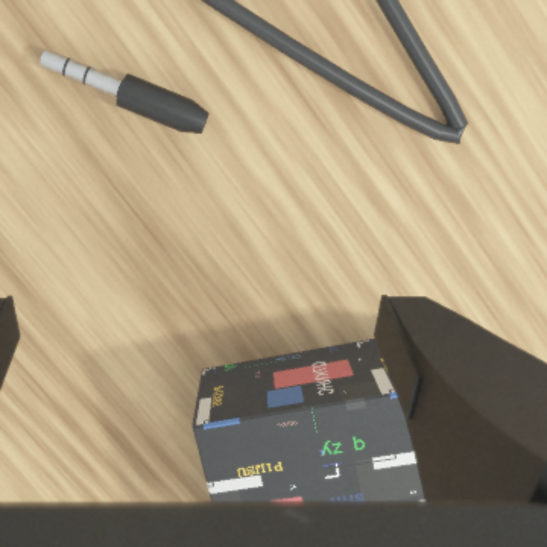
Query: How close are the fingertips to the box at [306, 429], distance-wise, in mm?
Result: 99
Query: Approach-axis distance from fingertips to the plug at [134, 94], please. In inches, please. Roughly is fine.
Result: 5
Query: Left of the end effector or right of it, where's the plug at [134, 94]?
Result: left
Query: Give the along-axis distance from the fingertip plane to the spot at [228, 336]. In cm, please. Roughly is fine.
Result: 10
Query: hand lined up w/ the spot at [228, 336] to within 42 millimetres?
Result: no
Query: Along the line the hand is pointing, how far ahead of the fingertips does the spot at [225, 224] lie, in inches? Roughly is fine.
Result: 4
